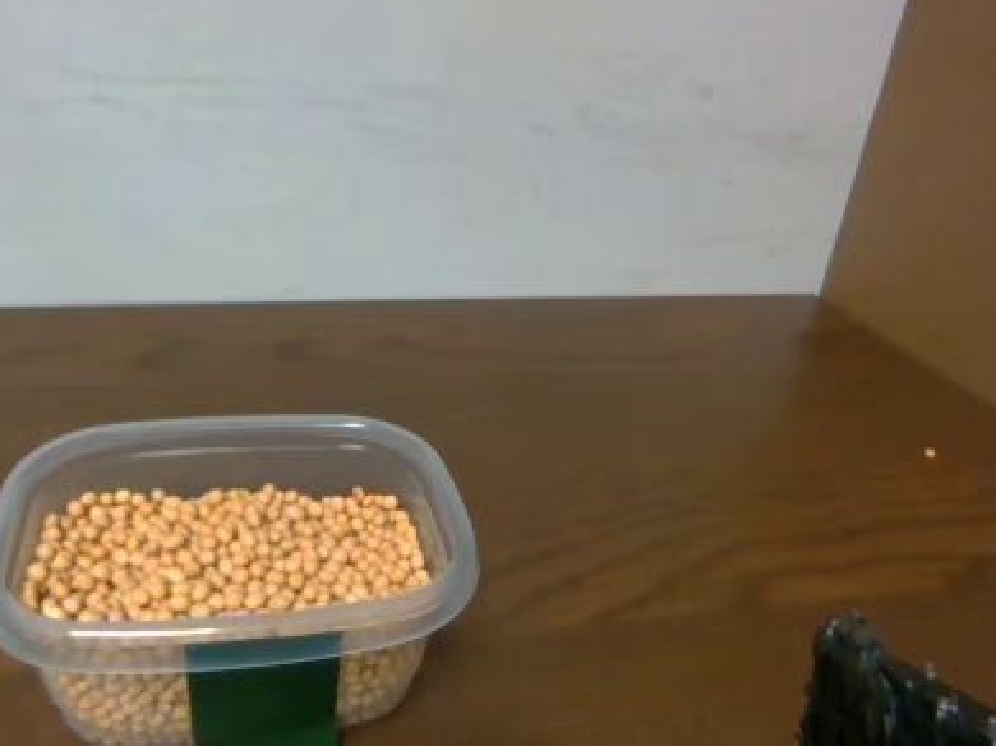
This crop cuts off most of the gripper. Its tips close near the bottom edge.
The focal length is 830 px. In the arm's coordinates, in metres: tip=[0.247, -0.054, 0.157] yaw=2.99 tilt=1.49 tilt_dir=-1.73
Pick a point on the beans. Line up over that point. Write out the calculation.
Beans: pixel (228, 548)
Where the gripper would land: below the picture
Offset right in the picture: about -0.048 m
Offset up in the picture: about 0.161 m
Picture right, in the arm's axes = (cos(yaw), sin(yaw)) = (cos(2.99), sin(2.99)) = (-0.989, 0.151)
Picture up, in the arm's axes = (-sin(yaw), cos(yaw)) = (-0.151, -0.989)
Move = offset right * picture right + offset up * picture up = -0.048 * (-0.989, 0.151) + 0.161 * (-0.151, -0.989) = (0.023, -0.166) m
New position = tip + move = (0.247, -0.054) + (0.023, -0.166) = (0.270, -0.220) m
Length of the move = sqrt(0.023^2 + (-0.166)^2) = 0.168 m
Lined up to begin with (within 0.02 m)? 0.168 >= 0.02, so no
